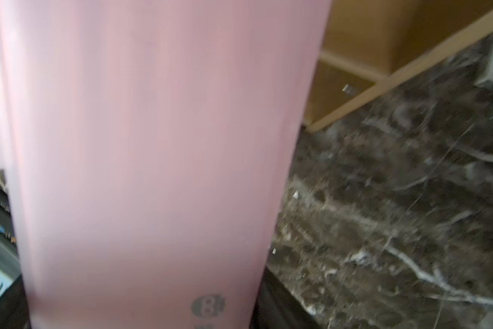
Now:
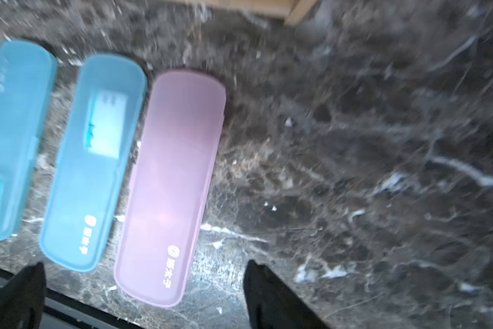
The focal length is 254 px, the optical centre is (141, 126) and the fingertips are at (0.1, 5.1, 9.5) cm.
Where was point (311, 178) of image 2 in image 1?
[304, 238]
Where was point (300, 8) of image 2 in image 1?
[318, 124]
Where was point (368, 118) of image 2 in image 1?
[350, 208]
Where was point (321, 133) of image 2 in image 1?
[316, 209]
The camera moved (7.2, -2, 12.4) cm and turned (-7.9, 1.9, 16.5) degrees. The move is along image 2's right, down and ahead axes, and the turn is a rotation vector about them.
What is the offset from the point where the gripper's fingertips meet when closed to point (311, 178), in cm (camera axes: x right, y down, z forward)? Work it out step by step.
Same point in image 1: (304, 238)
Lens distortion: small, but non-square pixels can throw off triangulation
Depth by eye ≈ 24.1 cm
Right of the camera ≈ 16.1 cm
Down from the camera ≈ 4.5 cm
From the fingertips = (right, down, depth) − fingertips = (16.1, 4.5, 24.1) − (0.1, 5.1, 9.5) = (16.0, -0.6, 14.6) cm
If I closed now, would that point be between the fingertips? no
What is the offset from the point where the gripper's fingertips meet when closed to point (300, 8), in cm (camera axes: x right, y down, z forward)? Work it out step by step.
Same point in image 1: (318, 124)
Lens distortion: small, but non-square pixels can throw off triangulation
Depth by eye ≈ 21.7 cm
Right of the camera ≈ 13.6 cm
Down from the camera ≈ -9.5 cm
From the fingertips = (right, down, depth) − fingertips = (13.6, -9.5, 21.7) − (0.1, 5.1, 9.5) = (13.5, -14.6, 12.2) cm
If I closed now, would that point be between the fingertips? no
